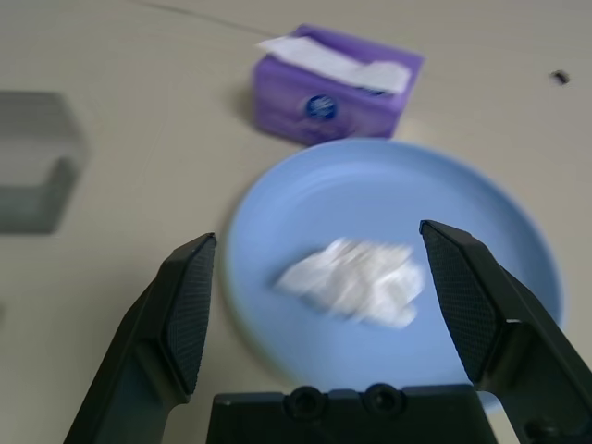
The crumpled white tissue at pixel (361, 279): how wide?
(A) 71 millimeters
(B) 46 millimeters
B
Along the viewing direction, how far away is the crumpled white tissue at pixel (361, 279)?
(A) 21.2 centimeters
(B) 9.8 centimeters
A
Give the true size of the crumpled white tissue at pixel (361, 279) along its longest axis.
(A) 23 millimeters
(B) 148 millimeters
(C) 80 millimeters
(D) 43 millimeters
C
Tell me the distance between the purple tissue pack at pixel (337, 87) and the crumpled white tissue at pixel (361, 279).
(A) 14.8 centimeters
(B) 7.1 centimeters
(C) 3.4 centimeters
A
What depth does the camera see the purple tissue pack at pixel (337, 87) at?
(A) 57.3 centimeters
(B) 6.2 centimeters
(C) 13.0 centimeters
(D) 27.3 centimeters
D
